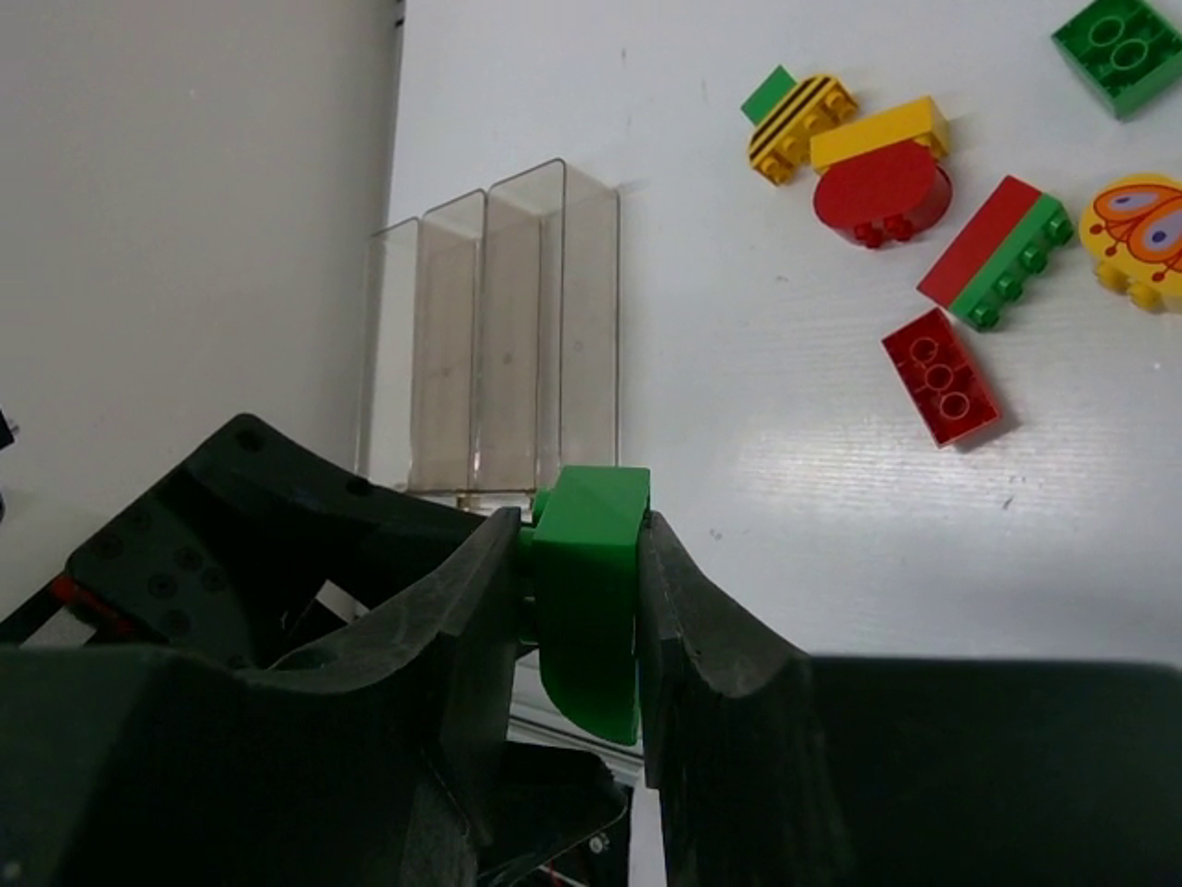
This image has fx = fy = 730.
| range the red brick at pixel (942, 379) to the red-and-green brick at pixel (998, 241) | 69mm |
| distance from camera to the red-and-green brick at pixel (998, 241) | 332mm |
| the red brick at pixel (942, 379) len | 62mm |
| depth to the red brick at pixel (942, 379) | 357mm |
